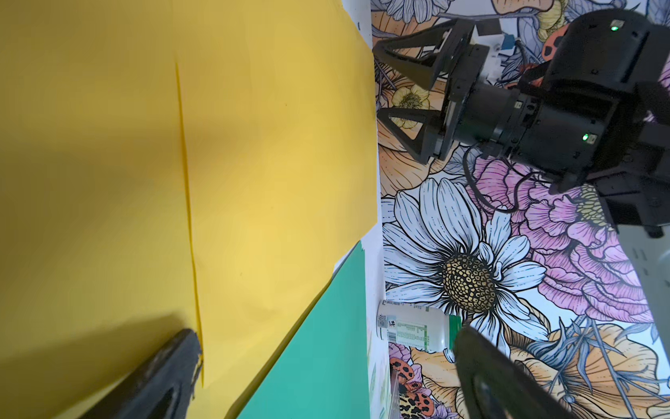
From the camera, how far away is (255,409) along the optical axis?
0.134 m

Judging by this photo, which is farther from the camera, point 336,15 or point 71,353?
point 336,15

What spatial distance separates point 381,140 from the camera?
43.4 cm

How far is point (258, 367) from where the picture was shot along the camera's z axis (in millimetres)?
136

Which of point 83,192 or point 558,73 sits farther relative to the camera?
point 558,73

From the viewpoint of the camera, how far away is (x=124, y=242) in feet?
0.250

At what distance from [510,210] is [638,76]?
211mm

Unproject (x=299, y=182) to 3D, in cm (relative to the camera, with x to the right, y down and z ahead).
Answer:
(-2.2, -1.6, 16.7)

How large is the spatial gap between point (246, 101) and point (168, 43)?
0.038 metres

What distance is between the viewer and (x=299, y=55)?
0.534 feet

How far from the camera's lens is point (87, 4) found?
0.210ft

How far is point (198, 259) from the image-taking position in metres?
0.099

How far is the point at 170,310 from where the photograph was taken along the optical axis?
91 millimetres

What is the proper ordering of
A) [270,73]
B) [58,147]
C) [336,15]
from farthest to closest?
[336,15] → [270,73] → [58,147]

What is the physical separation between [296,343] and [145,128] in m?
0.138

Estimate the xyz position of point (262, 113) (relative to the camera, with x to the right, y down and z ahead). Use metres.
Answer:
(-0.036, -0.044, 0.130)

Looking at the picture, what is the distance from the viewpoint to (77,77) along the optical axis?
2.49 inches

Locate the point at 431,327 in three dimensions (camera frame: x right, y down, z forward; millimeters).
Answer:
(123, 140, 357)

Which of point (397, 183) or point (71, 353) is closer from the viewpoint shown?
point (71, 353)

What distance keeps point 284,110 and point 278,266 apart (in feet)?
0.266

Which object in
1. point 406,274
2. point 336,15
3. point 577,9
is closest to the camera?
point 336,15

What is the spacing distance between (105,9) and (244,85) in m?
0.054
